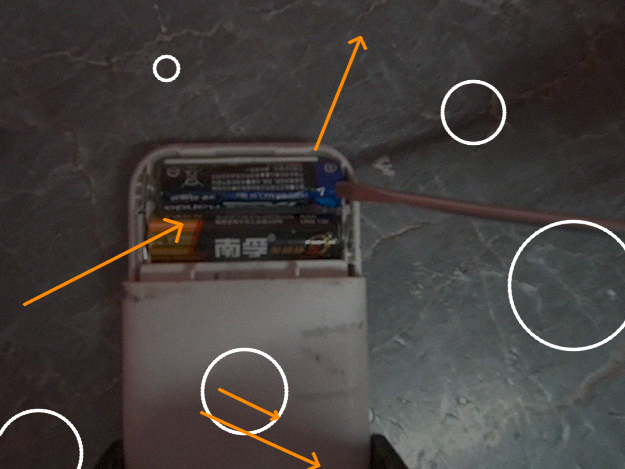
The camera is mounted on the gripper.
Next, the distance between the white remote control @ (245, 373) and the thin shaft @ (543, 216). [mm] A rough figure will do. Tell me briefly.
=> Around 86 mm.
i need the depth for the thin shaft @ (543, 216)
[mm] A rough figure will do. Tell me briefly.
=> Approximately 116 mm.
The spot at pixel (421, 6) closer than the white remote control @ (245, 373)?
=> no
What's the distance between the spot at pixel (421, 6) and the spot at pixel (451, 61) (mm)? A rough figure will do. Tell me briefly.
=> Straight line: 16 mm.
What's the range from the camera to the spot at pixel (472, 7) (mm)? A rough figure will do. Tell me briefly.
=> Looks like 115 mm.
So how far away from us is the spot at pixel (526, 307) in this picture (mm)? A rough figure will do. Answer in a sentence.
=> The camera is 113 mm from the spot at pixel (526, 307).
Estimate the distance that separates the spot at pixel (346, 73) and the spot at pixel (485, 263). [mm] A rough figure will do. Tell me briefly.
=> Roughly 59 mm.
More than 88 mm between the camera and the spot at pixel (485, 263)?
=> yes
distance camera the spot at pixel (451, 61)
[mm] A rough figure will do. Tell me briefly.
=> Somewhere near 113 mm.
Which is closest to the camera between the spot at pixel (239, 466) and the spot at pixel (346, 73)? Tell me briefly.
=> The spot at pixel (239, 466), I think.
